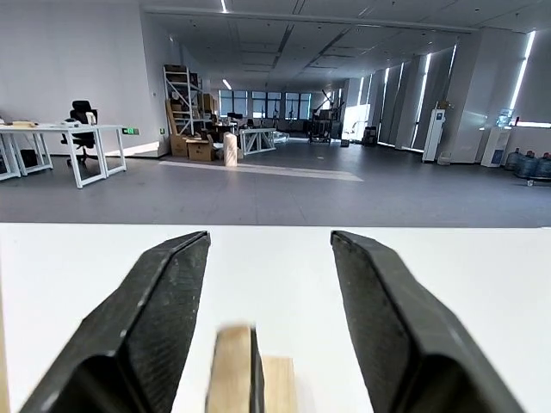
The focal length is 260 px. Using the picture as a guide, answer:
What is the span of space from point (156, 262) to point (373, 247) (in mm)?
61

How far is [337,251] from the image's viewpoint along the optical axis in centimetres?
9.5

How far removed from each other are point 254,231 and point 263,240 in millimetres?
37

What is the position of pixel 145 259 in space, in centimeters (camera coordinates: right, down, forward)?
(-3.5, 1.0, 7.1)

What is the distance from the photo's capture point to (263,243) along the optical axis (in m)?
0.420

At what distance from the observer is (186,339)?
0.254 feet

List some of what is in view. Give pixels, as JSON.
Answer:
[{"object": "black office chair", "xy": [83, 115]}]

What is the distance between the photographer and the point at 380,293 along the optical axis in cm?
6.2

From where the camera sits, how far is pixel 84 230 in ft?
1.467

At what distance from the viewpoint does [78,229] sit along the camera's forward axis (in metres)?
0.450

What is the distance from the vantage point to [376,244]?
7.9 cm

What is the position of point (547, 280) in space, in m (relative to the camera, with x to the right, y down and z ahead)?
(0.362, 0.077, 0.339)

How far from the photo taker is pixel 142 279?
0.209ft
